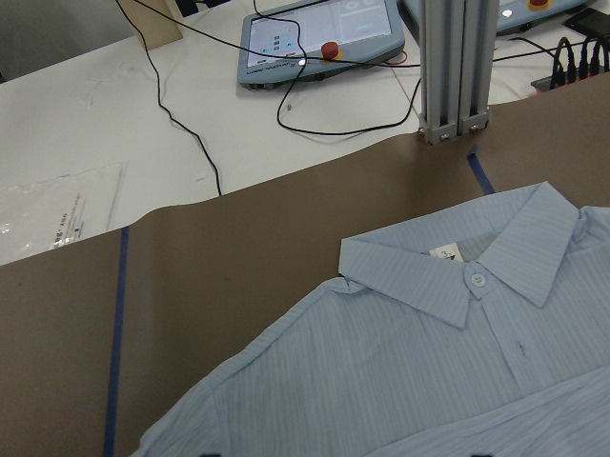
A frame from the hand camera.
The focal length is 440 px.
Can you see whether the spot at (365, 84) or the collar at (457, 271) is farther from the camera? spot at (365, 84)
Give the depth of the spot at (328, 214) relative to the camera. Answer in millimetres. 471
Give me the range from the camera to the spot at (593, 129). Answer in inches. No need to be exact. 18
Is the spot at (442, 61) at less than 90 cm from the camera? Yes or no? yes
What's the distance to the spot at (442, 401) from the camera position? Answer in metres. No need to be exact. 0.34
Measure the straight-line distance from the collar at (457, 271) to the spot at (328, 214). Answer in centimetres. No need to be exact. 15
